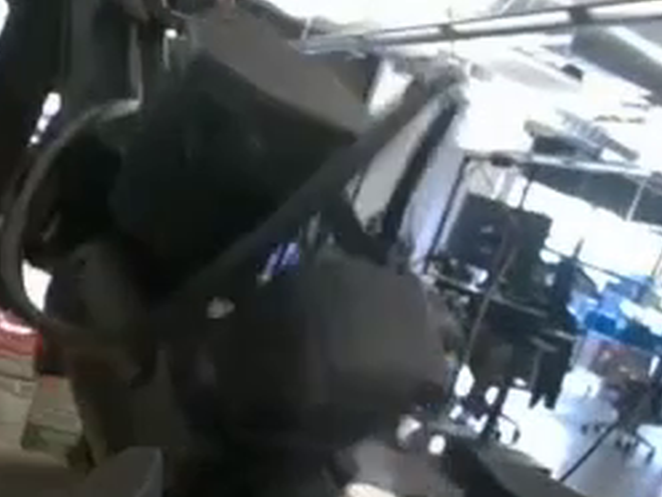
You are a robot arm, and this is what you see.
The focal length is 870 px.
How far into the scene is the spot at (407, 12), counting from the camera (m)? Tell me briefly.

Estimated at 5.0 metres.

For this image, is the camera closer to the spot at (620, 450) or not, when compared with the spot at (150, 148)?

No

From where this photo was taken, how far away is the spot at (585, 407) (m)? Tell me briefly.

4.9 metres or so.

how far away is the spot at (628, 332) from the camera in this shot
(Unit: m) Tell me briefly.

The depth is 5.0 metres.

Which is the far one, the spot at (532, 223) or the spot at (305, 124)? Tell me briefly.

It would be the spot at (532, 223).

Find the distance between the spot at (620, 450) and the spot at (305, 124). (Unit: m) Tell me briefly.

Around 5.0 metres.

